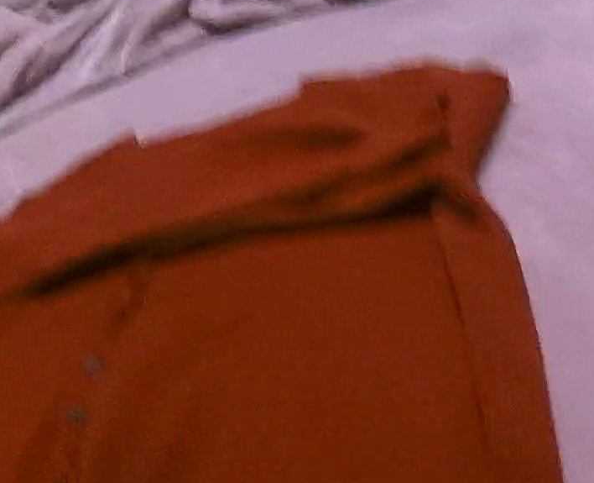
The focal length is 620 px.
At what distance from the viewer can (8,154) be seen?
76.3 centimetres

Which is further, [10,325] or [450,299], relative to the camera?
[10,325]

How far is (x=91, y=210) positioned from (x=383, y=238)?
9.83 inches

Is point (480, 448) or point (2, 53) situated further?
point (2, 53)

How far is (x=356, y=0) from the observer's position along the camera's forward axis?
2.500 feet

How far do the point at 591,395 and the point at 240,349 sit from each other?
15.3 centimetres

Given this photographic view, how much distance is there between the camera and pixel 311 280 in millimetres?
304

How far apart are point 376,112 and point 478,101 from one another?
7.8cm

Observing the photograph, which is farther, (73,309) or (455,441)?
(73,309)

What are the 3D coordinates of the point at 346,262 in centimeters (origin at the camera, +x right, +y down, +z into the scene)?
(2.5, 1.0, 30.8)

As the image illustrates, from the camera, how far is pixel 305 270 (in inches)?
12.32

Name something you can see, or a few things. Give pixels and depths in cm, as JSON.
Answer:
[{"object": "rust-red buttoned cardigan", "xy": [247, 371], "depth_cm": 26.7}]

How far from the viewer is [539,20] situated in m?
0.54

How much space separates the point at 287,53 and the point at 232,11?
19.0 cm

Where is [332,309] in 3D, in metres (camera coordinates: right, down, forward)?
(0.016, 0.031, 0.282)

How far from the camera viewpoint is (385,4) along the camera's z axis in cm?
71.5

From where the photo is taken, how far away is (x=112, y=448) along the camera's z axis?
0.26 metres

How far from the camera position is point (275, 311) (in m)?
0.29
